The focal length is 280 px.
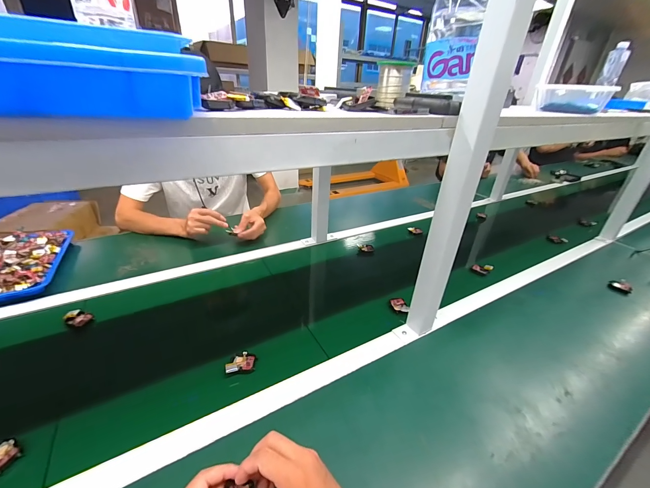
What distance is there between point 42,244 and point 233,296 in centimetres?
69.0

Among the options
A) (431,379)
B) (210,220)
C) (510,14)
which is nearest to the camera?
(510,14)

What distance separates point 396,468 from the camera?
0.383 m

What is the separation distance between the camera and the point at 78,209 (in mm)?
1889

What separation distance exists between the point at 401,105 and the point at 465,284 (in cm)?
54.3

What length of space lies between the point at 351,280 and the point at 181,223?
1.831 feet

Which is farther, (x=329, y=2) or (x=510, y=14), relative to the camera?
(x=329, y=2)

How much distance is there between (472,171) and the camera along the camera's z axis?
0.427 m

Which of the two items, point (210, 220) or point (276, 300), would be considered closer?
point (210, 220)

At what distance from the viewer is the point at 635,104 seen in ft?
3.494

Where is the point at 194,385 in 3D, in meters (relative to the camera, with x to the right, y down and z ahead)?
(-0.225, 0.245, 0.491)

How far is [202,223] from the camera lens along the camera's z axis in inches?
32.00

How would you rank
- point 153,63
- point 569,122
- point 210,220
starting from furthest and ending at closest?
point 569,122
point 210,220
point 153,63

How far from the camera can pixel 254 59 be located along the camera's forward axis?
2.333 m

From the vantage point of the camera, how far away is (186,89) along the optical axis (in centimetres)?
21.9

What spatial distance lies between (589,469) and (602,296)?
49.2cm

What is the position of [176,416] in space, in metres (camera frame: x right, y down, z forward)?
(-0.244, 0.283, 0.468)

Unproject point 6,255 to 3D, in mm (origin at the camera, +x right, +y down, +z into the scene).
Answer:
(-756, 28, 675)

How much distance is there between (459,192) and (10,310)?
897 mm

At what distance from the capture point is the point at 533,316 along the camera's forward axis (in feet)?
2.150

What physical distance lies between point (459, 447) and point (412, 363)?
14.0cm

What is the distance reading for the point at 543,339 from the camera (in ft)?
1.904

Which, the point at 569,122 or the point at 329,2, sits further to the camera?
the point at 569,122
